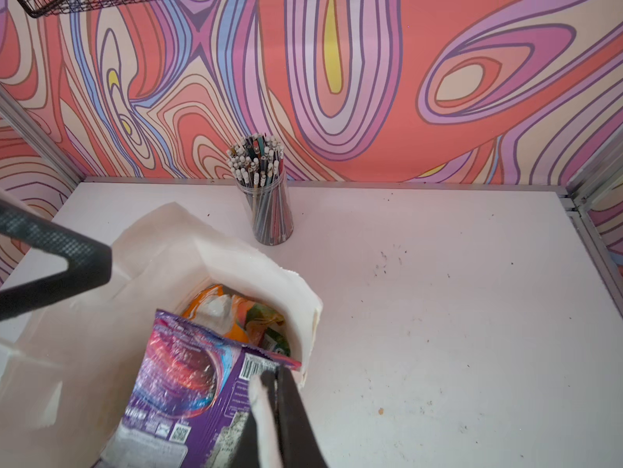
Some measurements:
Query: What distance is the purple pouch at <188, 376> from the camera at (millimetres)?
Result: Its depth is about 193 millimetres.
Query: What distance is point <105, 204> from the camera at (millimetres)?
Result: Its depth is about 601 millimetres.
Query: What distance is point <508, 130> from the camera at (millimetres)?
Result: Its depth is about 511 millimetres.
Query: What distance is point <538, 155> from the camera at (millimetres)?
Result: Its depth is about 544 millimetres.
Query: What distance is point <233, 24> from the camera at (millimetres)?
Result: Its depth is about 406 millimetres.
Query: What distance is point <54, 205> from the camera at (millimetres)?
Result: Its depth is about 637 millimetres.
